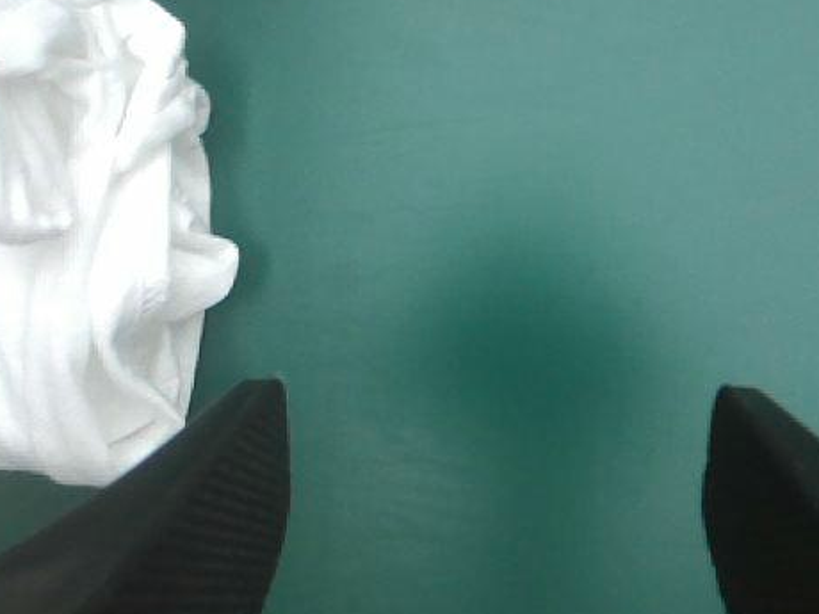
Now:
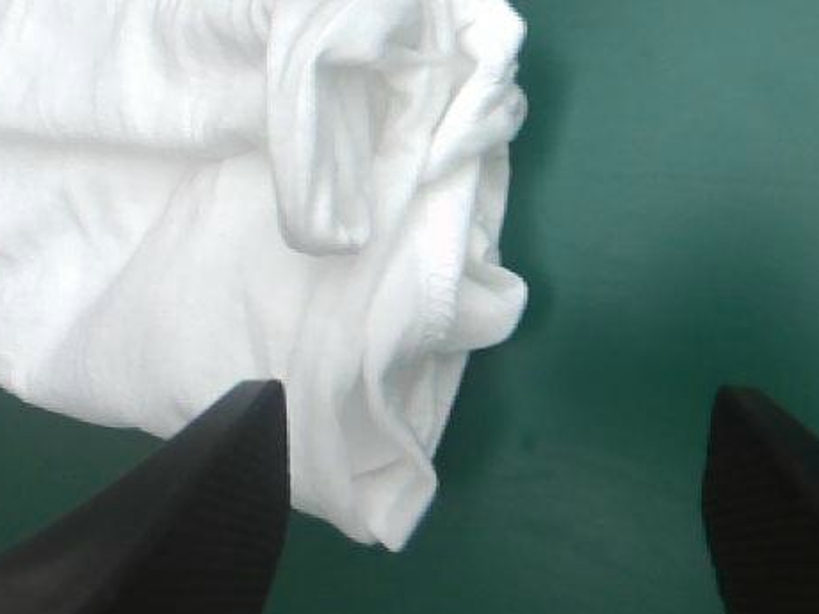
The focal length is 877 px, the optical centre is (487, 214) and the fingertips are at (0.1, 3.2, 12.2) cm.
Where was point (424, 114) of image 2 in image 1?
[104, 114]
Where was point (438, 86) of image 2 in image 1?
[113, 88]
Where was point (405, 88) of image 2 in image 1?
[80, 93]
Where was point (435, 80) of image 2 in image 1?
[108, 83]
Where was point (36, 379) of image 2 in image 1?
out of view
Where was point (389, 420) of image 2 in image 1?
[132, 384]
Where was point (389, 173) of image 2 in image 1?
[82, 168]
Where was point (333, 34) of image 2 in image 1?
out of view
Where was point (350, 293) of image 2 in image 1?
[67, 275]
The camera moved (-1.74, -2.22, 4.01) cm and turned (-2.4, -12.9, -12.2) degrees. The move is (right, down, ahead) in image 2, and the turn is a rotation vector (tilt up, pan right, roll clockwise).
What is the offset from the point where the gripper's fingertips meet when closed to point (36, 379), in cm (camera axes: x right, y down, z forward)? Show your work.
Same point in image 1: out of view, so can't triangulate
Depth by eye ≈ 23.3 cm
Right of the camera ≈ -11.8 cm
Down from the camera ≈ 4.3 cm
From the fingertips = (right, down, depth) − fingertips = (-11.8, 4.3, 23.3) − (0.1, 3.2, 12.2) = (-11.9, 1.1, 11.1) cm
Would the fingertips close on that exact spot? no
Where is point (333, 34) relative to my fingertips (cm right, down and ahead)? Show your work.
Same point in image 1: out of view, so can't triangulate
Depth by eye ≈ 15.4 cm
Right of the camera = (x − centre x) × depth ÷ focal length = (333 − 487) × 15.4 ÷ 877 = -2.7 cm
Down from the camera = (y − centre y) × depth ÷ focal length = (34 − 214) × 15.4 ÷ 877 = -3.2 cm
From the fingertips = (right, down, depth) − fingertips = (-2.7, -3.2, 15.4) − (0.1, 3.2, 12.2) = (-2.8, -6.4, 3.2) cm
Would the fingertips close on that exact spot? no
